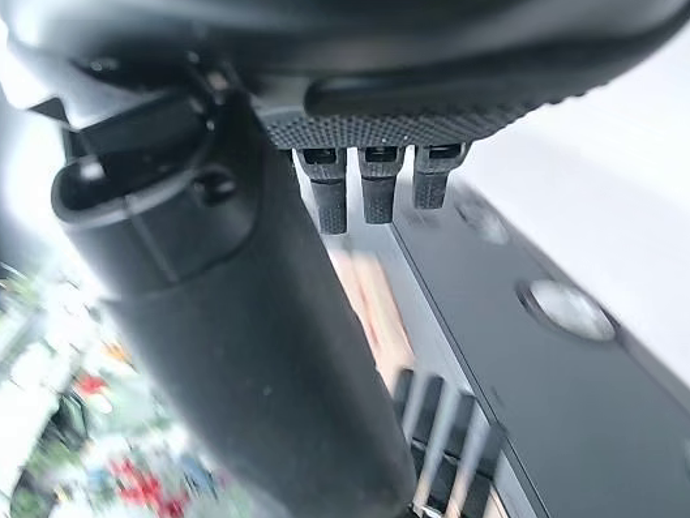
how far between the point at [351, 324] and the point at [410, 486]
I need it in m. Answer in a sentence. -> The straight-line distance between the point at [351, 324] and the point at [410, 486] is 0.052m.
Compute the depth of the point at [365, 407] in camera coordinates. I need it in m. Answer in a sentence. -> Relative to the camera, the point at [365, 407] sits at a depth of 0.084m.
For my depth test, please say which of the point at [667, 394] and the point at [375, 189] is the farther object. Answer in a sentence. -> As for the point at [667, 394] and the point at [375, 189], the farther away is the point at [667, 394].
